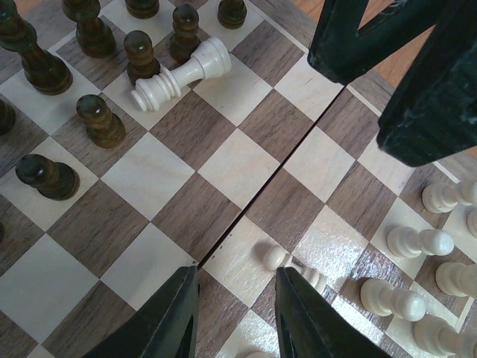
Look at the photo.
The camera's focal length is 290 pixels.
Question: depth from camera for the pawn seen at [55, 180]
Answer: Approximately 11 centimeters

